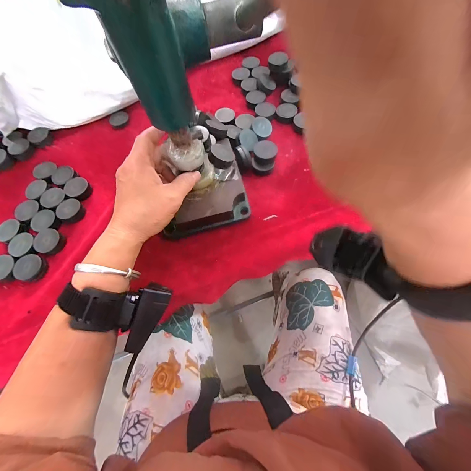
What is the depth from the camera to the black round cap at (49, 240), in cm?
29.9
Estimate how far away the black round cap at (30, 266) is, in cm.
28.6
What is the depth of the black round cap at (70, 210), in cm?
31.7
